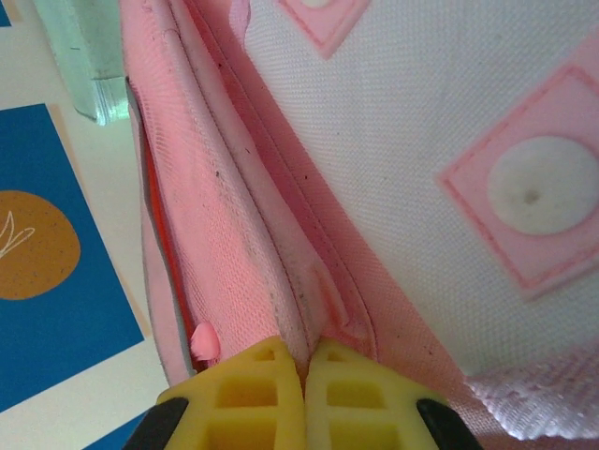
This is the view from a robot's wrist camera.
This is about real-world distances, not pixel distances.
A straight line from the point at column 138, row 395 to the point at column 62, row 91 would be 52.4 centimetres long.
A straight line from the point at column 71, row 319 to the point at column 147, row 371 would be 16.3 centimetres long.
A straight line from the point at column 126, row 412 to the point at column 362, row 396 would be 71.5 centimetres long.
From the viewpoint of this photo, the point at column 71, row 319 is 58.5 centimetres away.
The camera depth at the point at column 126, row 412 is 64.1 centimetres.
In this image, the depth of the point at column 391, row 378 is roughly 7.0 centimetres.
